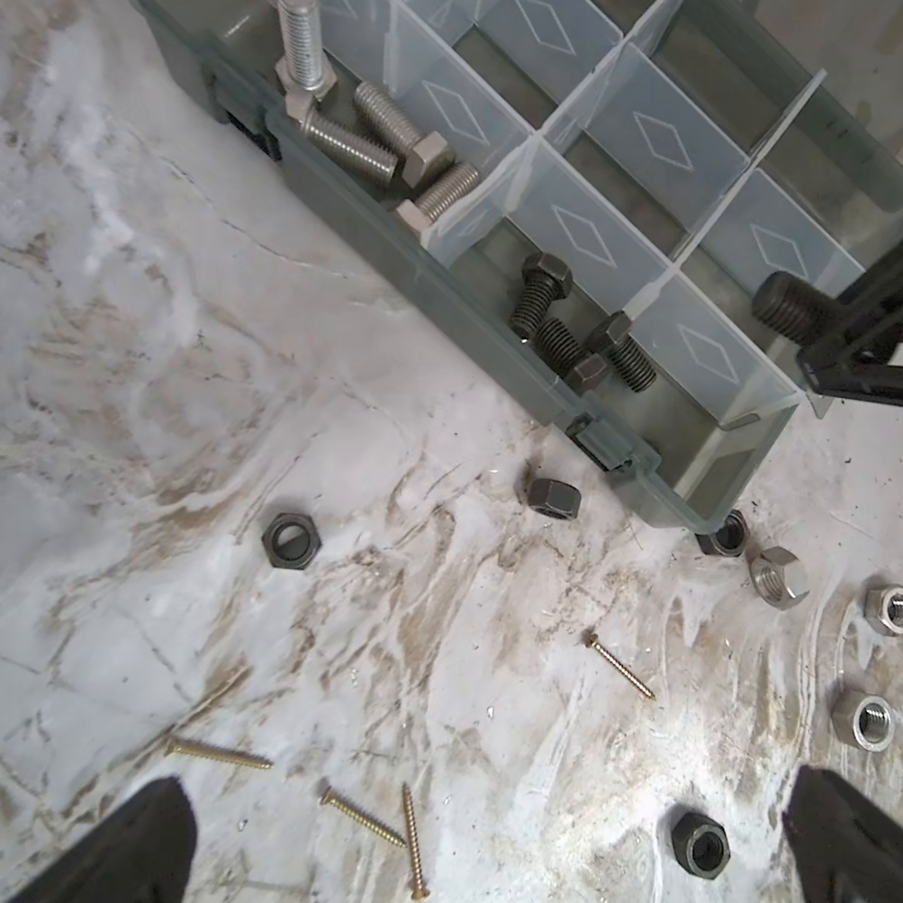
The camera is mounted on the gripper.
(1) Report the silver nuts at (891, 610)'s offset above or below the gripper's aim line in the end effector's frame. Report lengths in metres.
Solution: 0.111 m down
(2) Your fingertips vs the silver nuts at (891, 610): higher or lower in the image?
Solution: Lower
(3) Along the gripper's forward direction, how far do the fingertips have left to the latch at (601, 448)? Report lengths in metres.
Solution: Roughly 0.161 m
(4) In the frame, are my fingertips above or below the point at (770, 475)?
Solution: Below
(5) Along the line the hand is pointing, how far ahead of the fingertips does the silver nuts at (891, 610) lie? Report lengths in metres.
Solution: Roughly 0.180 m
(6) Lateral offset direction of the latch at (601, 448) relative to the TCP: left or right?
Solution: Right
